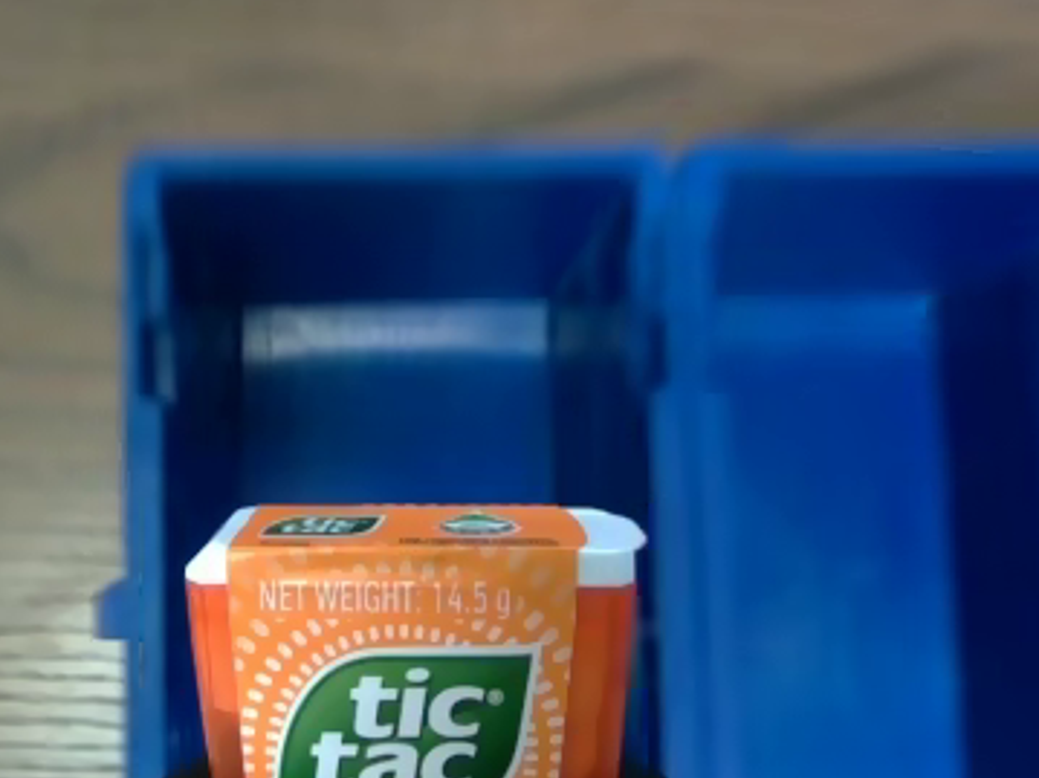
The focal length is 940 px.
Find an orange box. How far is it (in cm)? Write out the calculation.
Position in the image: (412, 629)
Edges: (209, 747), (620, 747)
Apparent size = 620 - 209 = 411 px
Physical size ~ 3.5 cm
Depth = focal length * physical size / apparent size = 940 * 3.5 / 411 = 8.0 cm
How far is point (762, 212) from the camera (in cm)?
18.5
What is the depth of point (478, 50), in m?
0.255
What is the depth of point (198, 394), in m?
0.188
